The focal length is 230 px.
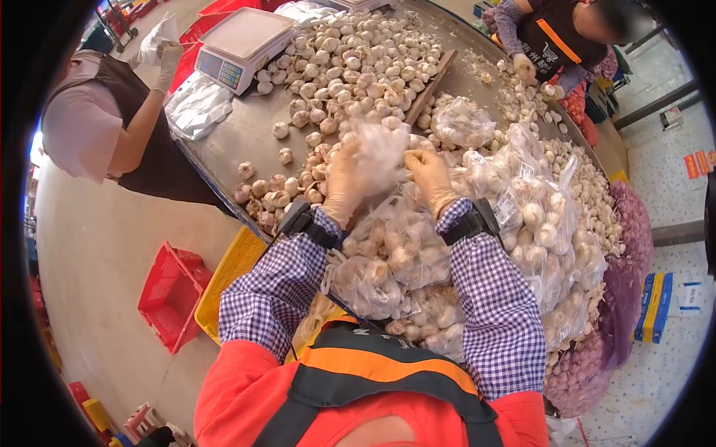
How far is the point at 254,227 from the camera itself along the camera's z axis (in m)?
0.470

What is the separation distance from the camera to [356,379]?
0.217 meters

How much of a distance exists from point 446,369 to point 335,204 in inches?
12.01

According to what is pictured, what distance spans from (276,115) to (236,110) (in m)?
0.161

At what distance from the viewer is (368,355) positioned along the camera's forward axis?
253mm

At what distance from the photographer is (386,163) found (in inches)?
15.95

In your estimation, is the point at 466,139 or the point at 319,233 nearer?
the point at 319,233

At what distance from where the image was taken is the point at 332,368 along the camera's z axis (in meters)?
0.224

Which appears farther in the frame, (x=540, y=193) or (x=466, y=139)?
(x=466, y=139)

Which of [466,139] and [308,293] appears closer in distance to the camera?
[308,293]

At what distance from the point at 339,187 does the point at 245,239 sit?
1.352 feet

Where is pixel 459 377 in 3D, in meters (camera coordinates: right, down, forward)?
(0.107, 0.194, 0.227)

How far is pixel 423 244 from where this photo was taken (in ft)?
1.500

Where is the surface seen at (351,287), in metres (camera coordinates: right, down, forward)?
(-0.046, 0.123, 0.426)

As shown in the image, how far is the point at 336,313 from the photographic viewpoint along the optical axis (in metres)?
0.760

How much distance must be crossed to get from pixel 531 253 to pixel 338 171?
1.332 ft

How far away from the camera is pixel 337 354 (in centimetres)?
24.4

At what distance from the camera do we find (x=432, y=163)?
373 millimetres

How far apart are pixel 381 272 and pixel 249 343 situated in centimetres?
27.9

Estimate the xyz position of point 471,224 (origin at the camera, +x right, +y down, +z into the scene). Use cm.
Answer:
(14.7, 0.1, 32.9)

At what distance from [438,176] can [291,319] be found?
33.5 centimetres
